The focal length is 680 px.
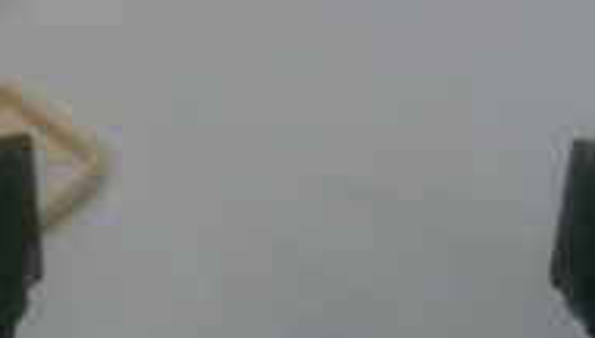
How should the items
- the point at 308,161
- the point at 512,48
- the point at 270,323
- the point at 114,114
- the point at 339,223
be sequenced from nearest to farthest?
the point at 270,323
the point at 339,223
the point at 308,161
the point at 114,114
the point at 512,48

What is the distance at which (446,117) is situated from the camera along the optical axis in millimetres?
284

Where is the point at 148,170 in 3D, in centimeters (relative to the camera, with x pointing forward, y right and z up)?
(26.8, -6.0, -0.1)

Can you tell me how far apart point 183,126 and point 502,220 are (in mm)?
130

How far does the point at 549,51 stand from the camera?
308 mm

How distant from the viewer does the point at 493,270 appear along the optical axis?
234 mm

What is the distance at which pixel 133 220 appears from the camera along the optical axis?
0.824 feet

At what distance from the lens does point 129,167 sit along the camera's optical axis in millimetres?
270

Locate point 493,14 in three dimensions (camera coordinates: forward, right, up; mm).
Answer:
(328, 92, 74)

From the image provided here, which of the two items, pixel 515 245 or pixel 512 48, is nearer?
pixel 515 245

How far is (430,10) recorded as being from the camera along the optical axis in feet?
1.089

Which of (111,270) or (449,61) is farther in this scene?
(449,61)

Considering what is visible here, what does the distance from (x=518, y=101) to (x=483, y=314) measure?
0.103 m

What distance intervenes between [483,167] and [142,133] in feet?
0.450

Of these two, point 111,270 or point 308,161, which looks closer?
point 111,270

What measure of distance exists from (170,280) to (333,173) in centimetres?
7.5

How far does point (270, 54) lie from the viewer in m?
0.314

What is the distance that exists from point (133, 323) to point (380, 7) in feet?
0.647

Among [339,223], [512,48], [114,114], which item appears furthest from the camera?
[512,48]

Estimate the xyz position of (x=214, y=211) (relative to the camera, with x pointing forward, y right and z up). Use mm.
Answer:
(254, -31, -16)

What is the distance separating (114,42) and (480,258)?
0.647 feet

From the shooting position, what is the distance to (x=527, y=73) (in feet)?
0.983

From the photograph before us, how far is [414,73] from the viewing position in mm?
302
